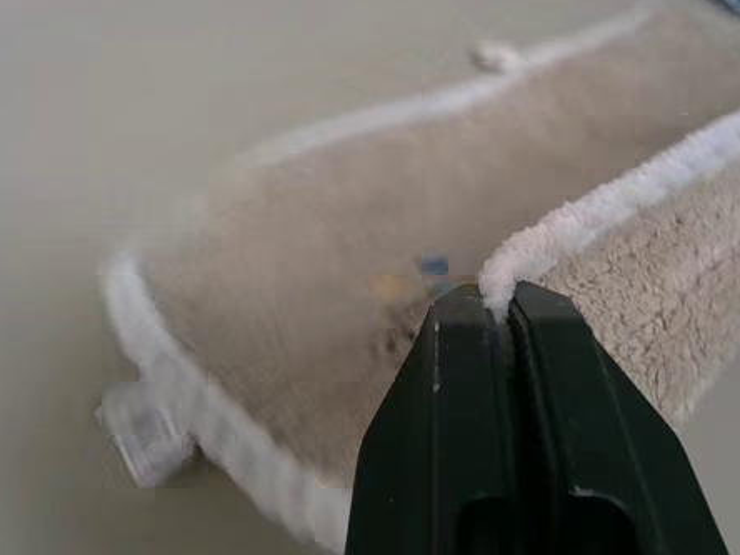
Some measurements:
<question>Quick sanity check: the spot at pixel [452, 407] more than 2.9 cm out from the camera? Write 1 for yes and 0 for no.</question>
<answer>1</answer>
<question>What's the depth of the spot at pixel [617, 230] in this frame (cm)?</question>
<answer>10.8 cm</answer>
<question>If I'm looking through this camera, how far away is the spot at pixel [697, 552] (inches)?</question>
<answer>2.2 in</answer>
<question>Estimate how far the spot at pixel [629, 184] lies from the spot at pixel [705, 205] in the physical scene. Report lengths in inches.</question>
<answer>1.1 in</answer>
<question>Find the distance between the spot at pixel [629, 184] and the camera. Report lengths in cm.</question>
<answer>10.5 cm</answer>
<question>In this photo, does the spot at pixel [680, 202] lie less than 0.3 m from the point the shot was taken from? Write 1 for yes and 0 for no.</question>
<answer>1</answer>
